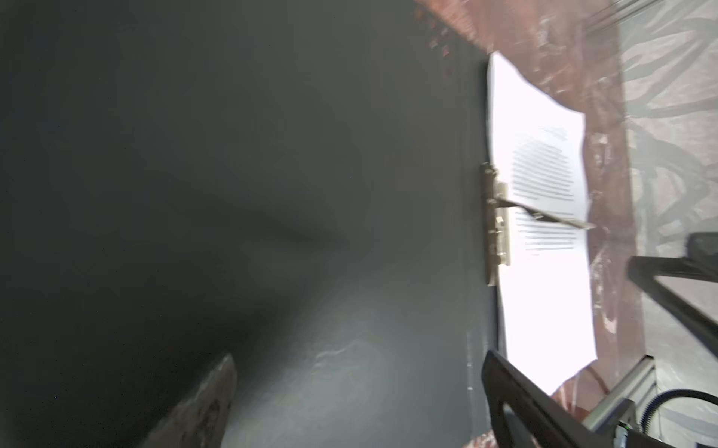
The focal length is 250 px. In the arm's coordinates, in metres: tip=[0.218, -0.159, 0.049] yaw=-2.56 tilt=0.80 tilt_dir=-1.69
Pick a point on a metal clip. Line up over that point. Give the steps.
Metal clip: at (497, 202)
Going straight down, the gripper lands at: (313, 340)
Offset right in the picture: about 0.169 m
Offset up in the picture: about 0.081 m
Picture right, in the arm's axes = (cos(yaw), sin(yaw)) = (cos(-2.56), sin(-2.56)) = (-0.836, -0.549)
Picture up, in the arm's axes = (-sin(yaw), cos(yaw)) = (0.549, -0.836)
Move = offset right * picture right + offset up * picture up = 0.169 * (-0.836, -0.549) + 0.081 * (0.549, -0.836) = (-0.097, -0.160) m
Goal = tip + move = (0.218, -0.159) + (-0.097, -0.160) = (0.121, -0.319) m
Distance to move = sqrt((-0.097)^2 + (-0.160)^2) = 0.187 m
Lined up already (within 0.02 m)? 0.187 >= 0.02, so no
